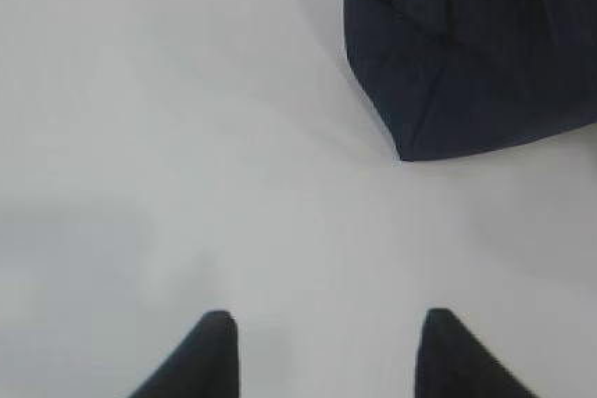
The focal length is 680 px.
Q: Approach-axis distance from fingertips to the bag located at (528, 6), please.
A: 236 mm
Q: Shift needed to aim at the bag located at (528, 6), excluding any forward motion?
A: right 99 mm and up 32 mm
